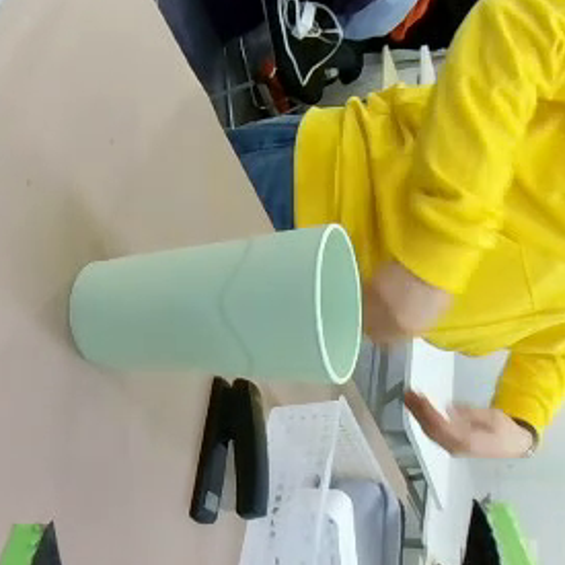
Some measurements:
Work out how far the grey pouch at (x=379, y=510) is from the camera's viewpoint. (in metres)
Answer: about 0.832 metres
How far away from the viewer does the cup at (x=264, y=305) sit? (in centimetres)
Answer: about 37.9 centimetres
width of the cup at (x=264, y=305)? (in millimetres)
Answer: about 72 millimetres
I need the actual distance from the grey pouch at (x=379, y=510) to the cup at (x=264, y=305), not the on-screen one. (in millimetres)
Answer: about 530 millimetres
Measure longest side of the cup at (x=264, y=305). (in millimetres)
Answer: about 175 millimetres
